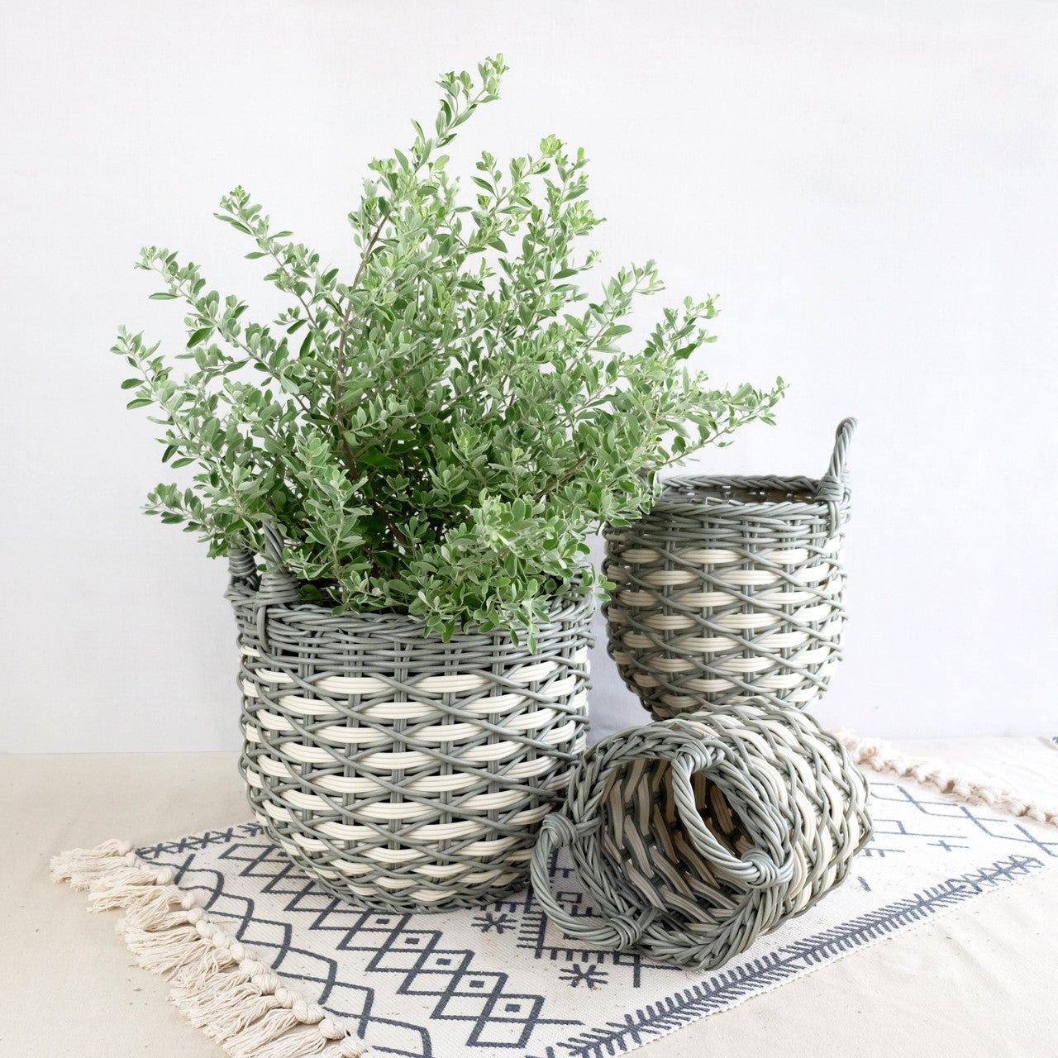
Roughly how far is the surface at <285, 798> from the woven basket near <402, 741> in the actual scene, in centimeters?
14
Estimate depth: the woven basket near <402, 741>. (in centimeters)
141
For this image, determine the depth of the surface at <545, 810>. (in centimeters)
149
